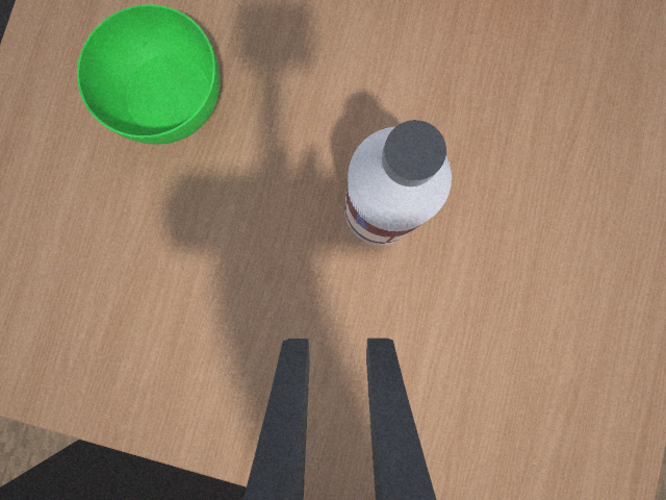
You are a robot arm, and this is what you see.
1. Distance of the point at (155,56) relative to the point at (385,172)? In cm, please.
About 28 cm.
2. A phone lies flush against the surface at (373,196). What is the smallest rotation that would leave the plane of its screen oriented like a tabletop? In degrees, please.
About 60 deg.
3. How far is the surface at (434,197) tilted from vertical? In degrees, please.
About 30 deg.
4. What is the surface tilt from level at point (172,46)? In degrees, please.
About 49 deg.
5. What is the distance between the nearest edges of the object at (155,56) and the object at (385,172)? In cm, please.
About 13 cm.
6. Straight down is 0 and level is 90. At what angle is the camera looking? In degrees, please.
About 5 deg.
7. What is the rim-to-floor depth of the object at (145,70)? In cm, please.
About 4 cm.
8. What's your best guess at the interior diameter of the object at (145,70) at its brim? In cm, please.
About 11 cm.
